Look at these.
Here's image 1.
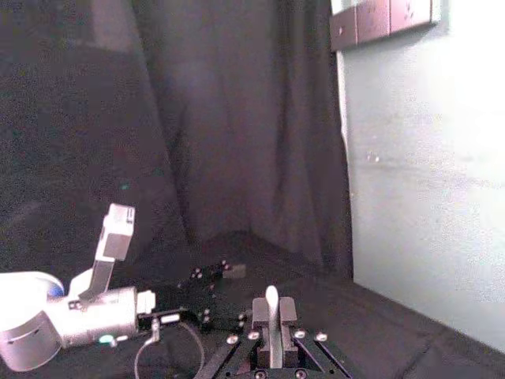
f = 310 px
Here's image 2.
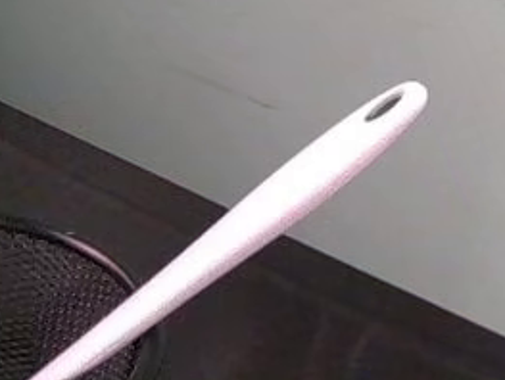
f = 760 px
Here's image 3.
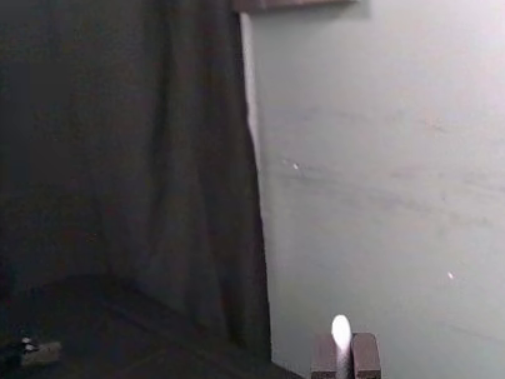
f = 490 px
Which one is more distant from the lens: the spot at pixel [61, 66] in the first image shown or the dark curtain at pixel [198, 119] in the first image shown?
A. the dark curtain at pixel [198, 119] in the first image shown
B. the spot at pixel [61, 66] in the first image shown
A.
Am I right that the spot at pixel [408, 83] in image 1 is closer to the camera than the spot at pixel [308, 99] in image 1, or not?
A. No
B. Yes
B.
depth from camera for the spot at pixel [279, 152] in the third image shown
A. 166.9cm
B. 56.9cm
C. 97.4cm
C.
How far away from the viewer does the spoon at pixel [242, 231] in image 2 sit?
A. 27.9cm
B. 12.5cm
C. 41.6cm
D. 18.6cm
D.
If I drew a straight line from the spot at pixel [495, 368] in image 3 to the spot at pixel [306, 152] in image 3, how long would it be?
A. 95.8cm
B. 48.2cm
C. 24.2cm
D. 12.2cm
B.
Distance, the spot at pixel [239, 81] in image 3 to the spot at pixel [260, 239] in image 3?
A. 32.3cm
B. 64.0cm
A.
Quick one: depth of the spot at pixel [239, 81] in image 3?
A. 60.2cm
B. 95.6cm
B.
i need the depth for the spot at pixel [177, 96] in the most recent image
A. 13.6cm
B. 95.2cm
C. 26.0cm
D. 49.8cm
B.
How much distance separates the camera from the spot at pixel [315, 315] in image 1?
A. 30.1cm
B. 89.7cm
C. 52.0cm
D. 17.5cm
C.
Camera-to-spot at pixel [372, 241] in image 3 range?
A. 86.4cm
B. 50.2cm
A.
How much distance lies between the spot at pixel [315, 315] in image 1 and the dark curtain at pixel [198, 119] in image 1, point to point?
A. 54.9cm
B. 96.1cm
A.
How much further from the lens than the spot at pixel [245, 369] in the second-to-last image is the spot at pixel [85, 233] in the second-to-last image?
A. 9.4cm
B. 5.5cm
B.
